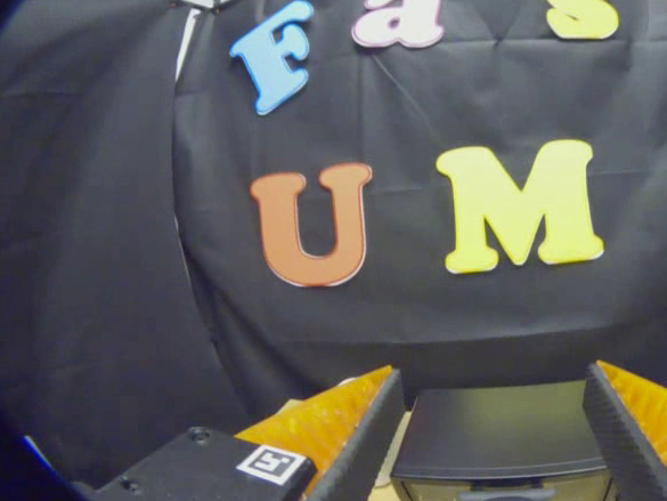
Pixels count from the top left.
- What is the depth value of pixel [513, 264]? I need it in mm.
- approximately 740 millimeters
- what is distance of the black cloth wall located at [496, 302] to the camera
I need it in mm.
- approximately 748 millimeters
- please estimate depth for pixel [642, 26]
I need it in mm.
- approximately 582 millimeters
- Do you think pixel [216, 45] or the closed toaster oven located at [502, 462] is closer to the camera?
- the closed toaster oven located at [502, 462]
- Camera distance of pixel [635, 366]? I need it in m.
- approximately 0.626 meters
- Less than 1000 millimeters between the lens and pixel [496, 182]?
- yes
